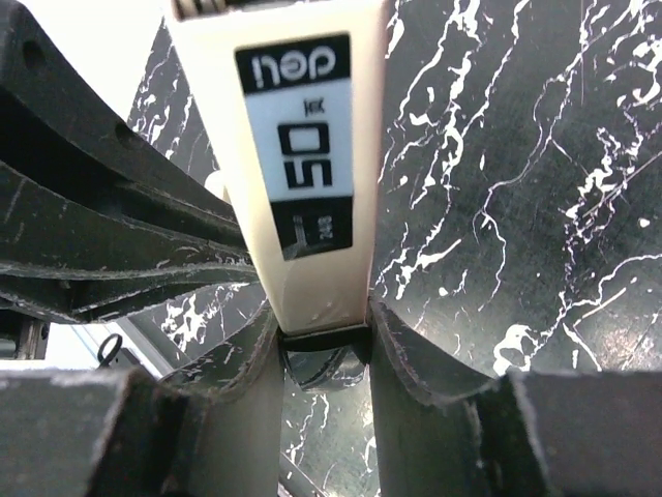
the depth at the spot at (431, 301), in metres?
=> 0.296 m
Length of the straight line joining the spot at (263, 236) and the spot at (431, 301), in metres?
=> 0.234 m
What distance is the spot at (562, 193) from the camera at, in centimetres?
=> 25.6 cm
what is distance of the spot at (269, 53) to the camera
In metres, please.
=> 0.053 m
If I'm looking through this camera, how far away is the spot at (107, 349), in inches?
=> 20.0 in
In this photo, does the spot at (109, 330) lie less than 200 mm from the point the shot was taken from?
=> No
